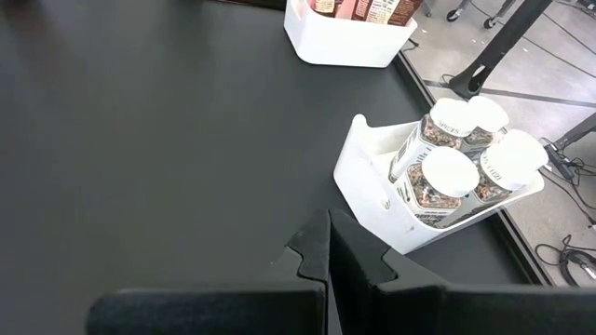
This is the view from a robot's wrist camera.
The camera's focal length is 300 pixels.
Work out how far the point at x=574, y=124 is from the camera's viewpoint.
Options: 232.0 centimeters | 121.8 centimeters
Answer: 232.0 centimeters
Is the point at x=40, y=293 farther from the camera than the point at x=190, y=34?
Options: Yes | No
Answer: No
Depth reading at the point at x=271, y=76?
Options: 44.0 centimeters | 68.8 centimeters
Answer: 44.0 centimeters
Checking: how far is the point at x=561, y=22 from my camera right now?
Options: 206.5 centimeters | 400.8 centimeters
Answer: 400.8 centimeters
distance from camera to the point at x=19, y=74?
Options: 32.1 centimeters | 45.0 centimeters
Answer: 32.1 centimeters
